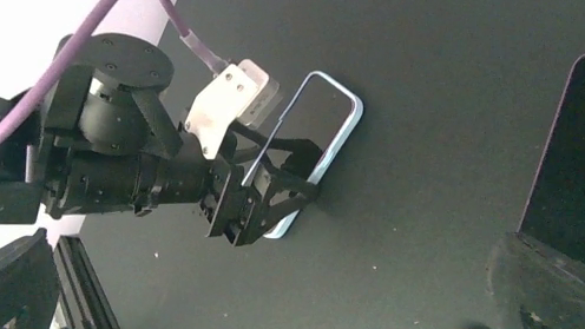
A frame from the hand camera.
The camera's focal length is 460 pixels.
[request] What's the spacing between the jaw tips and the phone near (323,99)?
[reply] 34.3 cm
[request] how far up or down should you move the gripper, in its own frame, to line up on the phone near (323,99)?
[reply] 11.9 cm down
